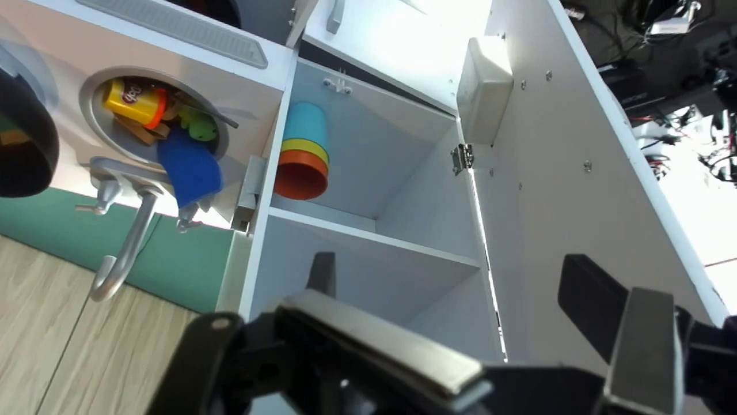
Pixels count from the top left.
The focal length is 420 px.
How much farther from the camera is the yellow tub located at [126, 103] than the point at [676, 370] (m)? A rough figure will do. 0.4
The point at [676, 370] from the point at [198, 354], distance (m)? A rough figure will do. 0.1
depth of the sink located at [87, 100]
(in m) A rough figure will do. 0.5
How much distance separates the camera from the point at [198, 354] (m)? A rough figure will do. 0.1
